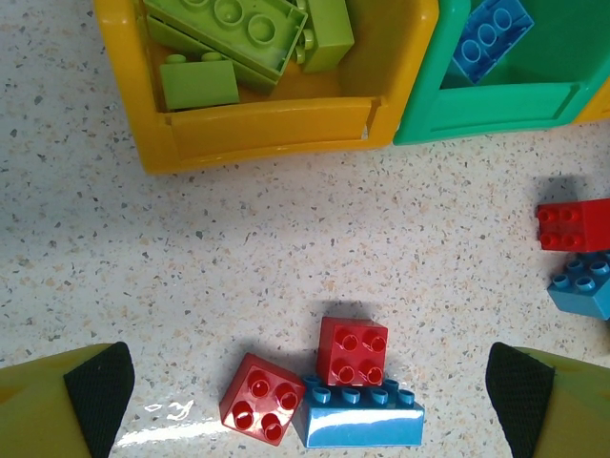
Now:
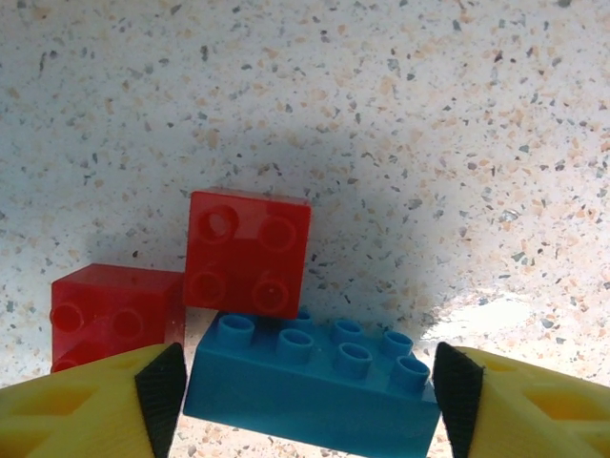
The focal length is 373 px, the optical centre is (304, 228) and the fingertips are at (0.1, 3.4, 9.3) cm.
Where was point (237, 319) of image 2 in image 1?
[351, 389]
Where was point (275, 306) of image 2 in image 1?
[378, 380]
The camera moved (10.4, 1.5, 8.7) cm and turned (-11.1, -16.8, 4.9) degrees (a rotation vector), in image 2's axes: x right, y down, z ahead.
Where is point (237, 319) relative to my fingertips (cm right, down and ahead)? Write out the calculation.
In image 1: (351, 389)
Lens distortion: small
With the camera's turn undone = (351, 389) rotated by (11.1, 16.8, -4.9) degrees = (474, 309)
Disparity in x = 474 - 237 = 237 px
Pixels from centre = 474 - 304 = 170 px
Depth = (focal length * move right - pixels from centre * move ahead) / disparity = (373 * 10.4 - 170 * 8.7) / 237 = (3879.2 - 1479) / 237 = 2400.2 / 237 = 10.1 cm
Right of the camera = (x - centre x) * depth / focal length = (237 - 304) * 10.1 / 373 = -1.8 cm
Down from the camera = (y - centre y) * depth / focal length = (319 - 228) * 10.1 / 373 = 2.5 cm
From the fingertips = (right, down, depth) - fingertips = (-1.8, 2.5, 10.1) - (0.1, 3.4, 9.3) = (-1.9, -0.9, 0.8) cm
Would closing now pinch that exact spot? maybe
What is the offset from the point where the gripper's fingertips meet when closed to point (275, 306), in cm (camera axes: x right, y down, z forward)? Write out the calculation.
In image 1: (378, 380)
Lens distortion: small
With the camera's turn undone = (378, 380) rotated by (11.1, 16.8, -4.9) degrees = (505, 301)
Disparity in x = 505 - 275 = 230 px
Pixels from centre = 505 - 304 = 201 px
Depth = (focal length * move right - pixels from centre * move ahead) / disparity = (373 * 10.4 - 201 * 8.7) / 230 = (3879.2 - 1748.7) / 230 = 2130.5 / 230 = 9.3 cm
Right of the camera = (x - centre x) * depth / focal length = (275 - 304) * 9.3 / 373 = -0.7 cm
Down from the camera = (y - centre y) * depth / focal length = (306 - 228) * 9.3 / 373 = 1.9 cm
From the fingertips = (right, down, depth) - fingertips = (-0.7, 1.9, 9.3) - (0.1, 3.4, 9.3) = (-0.8, -1.5, 0.0) cm
Would closing now pinch that exact spot? maybe
